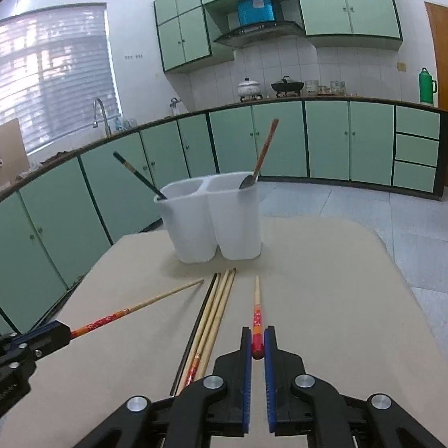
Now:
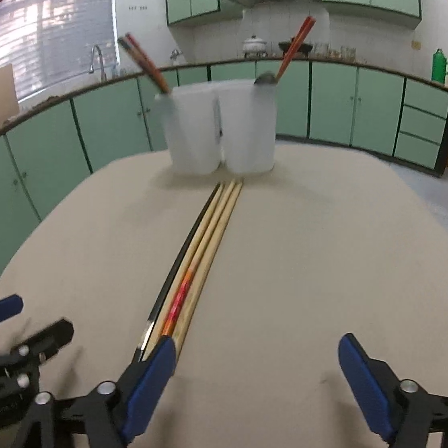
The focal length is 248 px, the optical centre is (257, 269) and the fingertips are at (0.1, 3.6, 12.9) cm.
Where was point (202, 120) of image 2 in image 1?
[196, 219]
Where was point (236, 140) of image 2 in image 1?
[227, 234]
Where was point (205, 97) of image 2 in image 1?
[196, 201]
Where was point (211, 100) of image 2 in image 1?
[202, 203]
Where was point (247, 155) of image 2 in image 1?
[238, 246]
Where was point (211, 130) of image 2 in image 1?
[205, 226]
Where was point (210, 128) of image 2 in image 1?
[204, 225]
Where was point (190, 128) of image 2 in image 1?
[186, 226]
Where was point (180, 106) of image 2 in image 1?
[176, 209]
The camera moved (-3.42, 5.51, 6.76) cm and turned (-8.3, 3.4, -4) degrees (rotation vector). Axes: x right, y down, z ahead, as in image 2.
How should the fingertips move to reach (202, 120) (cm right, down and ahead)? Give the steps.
Match in image 1: (196, 219)
Lens distortion: too large to triangulate
Depth ≈ 25.5 cm
Right of the camera ≈ -6.7 cm
Down from the camera ≈ -18.2 cm
From the fingertips = (right, down, depth) − fingertips = (-6.7, -18.2, 25.5) − (0.1, 3.6, 12.9) = (-6.8, -21.8, 12.6) cm
Would closing now pinch that exact spot? no
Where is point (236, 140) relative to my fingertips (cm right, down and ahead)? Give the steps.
Match in image 1: (227, 234)
Lens distortion: too large to triangulate
Depth ≈ 27.7 cm
Right of the camera ≈ -2.7 cm
Down from the camera ≈ -16.1 cm
From the fingertips = (right, down, depth) − fingertips = (-2.7, -16.1, 27.7) − (0.1, 3.6, 12.9) = (-2.8, -19.7, 14.8) cm
Would closing now pinch that exact spot? no
